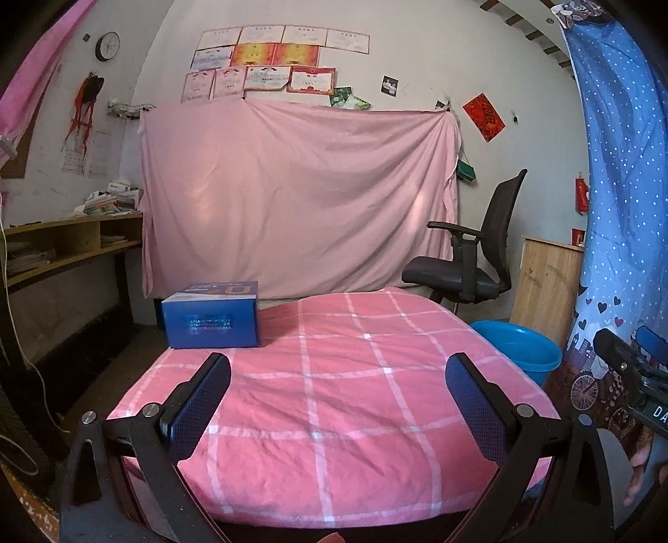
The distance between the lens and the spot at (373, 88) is 1.20 m.
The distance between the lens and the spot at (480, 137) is 1.36 m.
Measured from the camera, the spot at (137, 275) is 1.22 m away.
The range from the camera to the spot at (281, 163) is 1.22 m.
